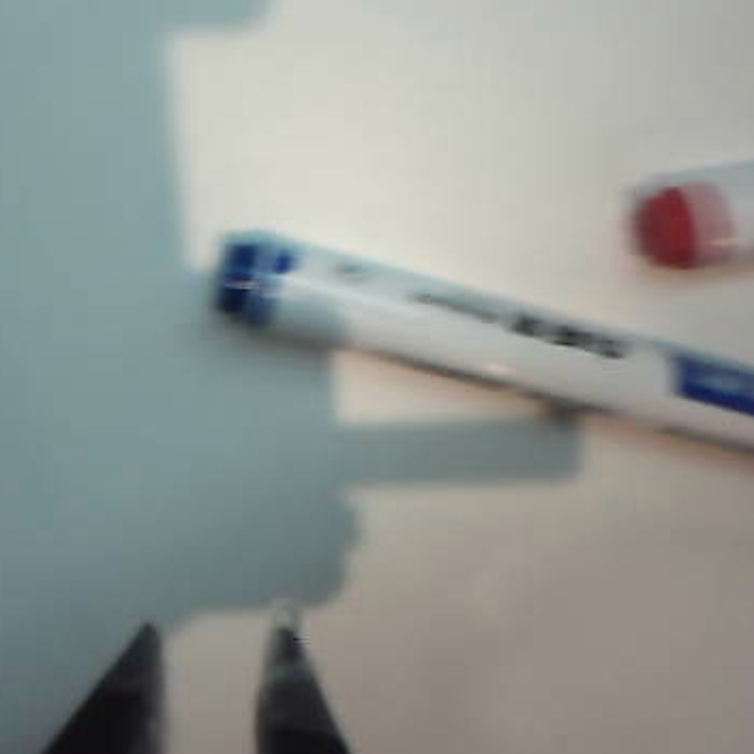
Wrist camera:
Query: Right or left: which way to slide the gripper toward the blue marker at pixel x=572, y=369?
Result: right
Query: What depth would a depth sensor at the camera report for the blue marker at pixel x=572, y=369 in centimetres?
Result: 16.7
